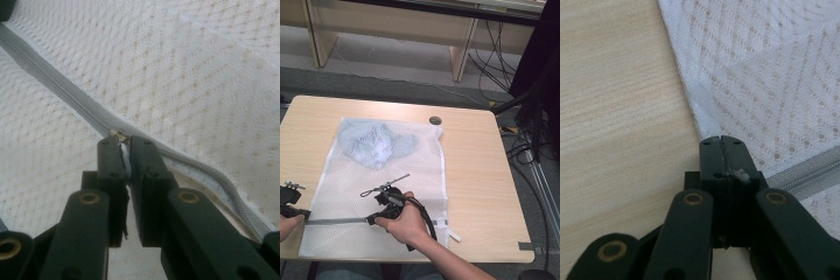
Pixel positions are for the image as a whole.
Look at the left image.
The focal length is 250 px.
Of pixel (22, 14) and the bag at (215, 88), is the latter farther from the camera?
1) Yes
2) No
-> 2) No
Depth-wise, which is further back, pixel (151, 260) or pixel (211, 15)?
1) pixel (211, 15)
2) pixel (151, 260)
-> 1) pixel (211, 15)
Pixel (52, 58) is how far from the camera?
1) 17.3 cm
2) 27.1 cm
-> 1) 17.3 cm
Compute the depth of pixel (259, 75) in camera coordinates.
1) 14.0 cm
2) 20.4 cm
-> 1) 14.0 cm
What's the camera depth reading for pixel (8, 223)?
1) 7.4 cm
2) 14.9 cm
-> 2) 14.9 cm
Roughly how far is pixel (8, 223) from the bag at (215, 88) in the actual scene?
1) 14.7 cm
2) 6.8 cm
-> 1) 14.7 cm
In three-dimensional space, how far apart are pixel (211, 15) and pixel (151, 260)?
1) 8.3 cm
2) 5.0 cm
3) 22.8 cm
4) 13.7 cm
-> 4) 13.7 cm
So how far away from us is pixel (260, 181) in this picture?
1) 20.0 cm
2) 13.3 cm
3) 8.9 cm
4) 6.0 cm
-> 2) 13.3 cm
